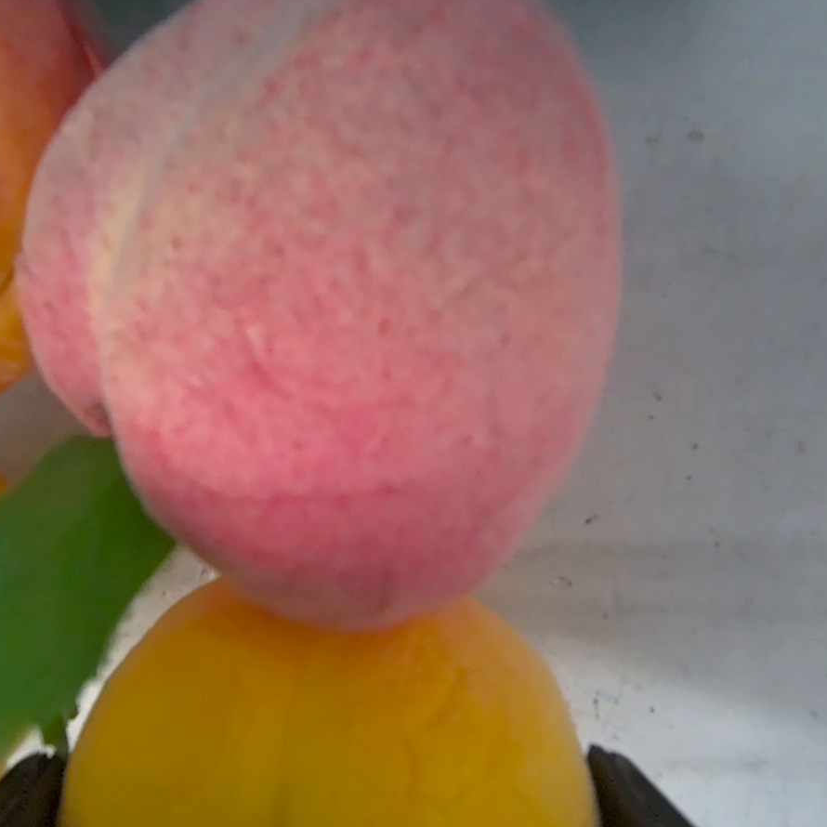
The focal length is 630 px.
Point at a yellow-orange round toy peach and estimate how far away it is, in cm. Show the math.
Location: (339, 780)
Endpoints: (68, 772), (595, 812)
Size in the image = √((595 − 68)² + (812 − 772)²) = 529 px
Actual size ≈ 6.5 cm
Depth = focal length × actual size / size in the image = 630 × 6.5 / 529 = 7.7 cm
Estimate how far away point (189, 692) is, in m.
0.077
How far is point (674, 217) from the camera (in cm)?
10.7
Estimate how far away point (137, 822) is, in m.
0.071
